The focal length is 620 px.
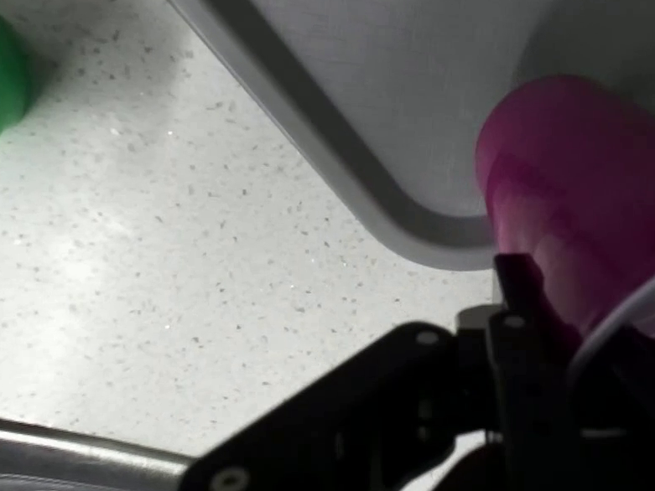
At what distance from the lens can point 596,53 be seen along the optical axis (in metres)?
0.232

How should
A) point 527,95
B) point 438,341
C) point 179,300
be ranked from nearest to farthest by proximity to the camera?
point 438,341 < point 527,95 < point 179,300

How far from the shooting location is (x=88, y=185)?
0.269m

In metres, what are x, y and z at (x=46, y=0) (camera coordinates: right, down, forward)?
(-0.100, -0.089, 0.236)

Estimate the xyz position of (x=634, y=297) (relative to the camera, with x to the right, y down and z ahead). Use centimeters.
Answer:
(5.3, 0.9, 10.1)

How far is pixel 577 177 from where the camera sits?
13.4 centimetres

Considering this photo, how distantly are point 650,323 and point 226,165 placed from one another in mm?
173

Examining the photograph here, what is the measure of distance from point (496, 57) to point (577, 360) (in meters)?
0.155

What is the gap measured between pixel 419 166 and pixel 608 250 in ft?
0.485

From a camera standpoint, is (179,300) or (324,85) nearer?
(324,85)

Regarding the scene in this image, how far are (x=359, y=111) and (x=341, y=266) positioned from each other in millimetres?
75

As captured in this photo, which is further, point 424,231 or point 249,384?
point 249,384

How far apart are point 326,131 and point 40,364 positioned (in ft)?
0.596

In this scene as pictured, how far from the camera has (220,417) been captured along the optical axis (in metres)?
0.327

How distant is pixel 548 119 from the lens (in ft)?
0.550

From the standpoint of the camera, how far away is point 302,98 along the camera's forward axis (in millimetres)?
236

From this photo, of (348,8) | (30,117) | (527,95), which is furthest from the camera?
(30,117)

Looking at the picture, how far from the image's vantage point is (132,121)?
0.256m

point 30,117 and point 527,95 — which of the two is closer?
point 527,95

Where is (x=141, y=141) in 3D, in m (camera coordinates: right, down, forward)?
(-0.074, -0.042, 0.259)

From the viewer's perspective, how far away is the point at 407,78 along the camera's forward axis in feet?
0.780

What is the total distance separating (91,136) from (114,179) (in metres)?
0.019

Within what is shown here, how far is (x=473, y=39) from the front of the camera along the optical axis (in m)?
0.230
